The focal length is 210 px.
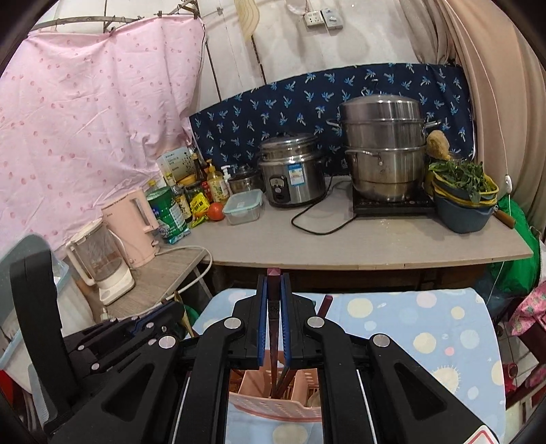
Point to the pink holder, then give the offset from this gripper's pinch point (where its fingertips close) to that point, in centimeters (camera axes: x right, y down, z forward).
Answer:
(273,403), offset (-0.2, 15.0, 4.1)

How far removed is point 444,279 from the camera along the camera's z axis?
51.6cm

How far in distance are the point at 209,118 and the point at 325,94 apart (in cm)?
62.3

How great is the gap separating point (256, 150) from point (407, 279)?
0.92 metres

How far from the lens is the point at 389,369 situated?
4.8 centimetres

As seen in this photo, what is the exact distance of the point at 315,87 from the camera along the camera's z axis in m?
0.76

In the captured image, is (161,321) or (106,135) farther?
(106,135)

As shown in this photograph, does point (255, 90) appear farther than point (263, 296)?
Yes

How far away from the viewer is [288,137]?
0.72 m

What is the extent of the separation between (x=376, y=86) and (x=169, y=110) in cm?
98.1

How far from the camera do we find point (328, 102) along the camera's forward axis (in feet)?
2.57

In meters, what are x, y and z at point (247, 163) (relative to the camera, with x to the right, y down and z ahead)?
(-0.147, -0.365, 1.128)

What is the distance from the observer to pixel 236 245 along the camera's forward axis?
2.192ft

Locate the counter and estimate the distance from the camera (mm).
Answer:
(375, 243), 515 mm

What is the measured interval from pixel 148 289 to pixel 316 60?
45.99 inches

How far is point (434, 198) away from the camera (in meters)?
0.51

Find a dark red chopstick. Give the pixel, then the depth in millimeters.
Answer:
[274,273], 123 millimeters

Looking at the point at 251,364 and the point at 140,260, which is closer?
the point at 251,364

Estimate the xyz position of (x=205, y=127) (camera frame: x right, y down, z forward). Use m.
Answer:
(-0.384, -0.570, 1.040)

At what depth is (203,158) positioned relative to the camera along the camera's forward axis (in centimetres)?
114.3
